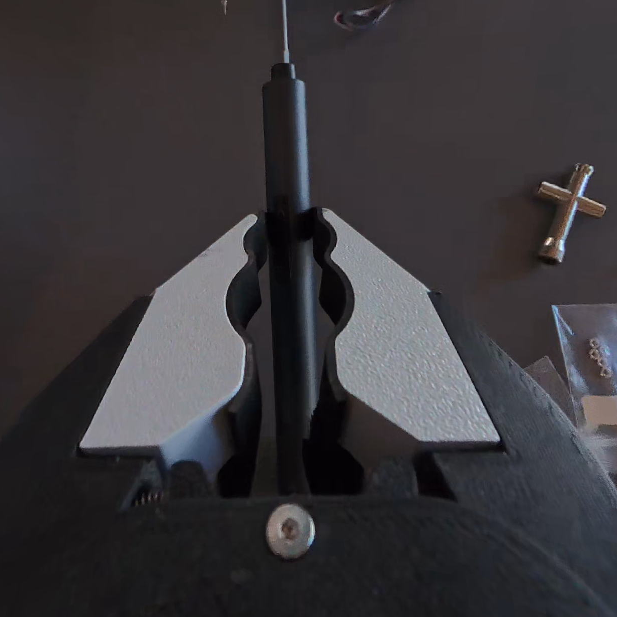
Estimate the camera's range to the metal cross wrench at (x=568, y=210). 16.6 centimeters
Estimate the camera's range to the tiny screw at (x=225, y=4). 17.7 centimeters
Estimate the camera's range to the spot at pixel (x=560, y=613). 5.0 centimeters
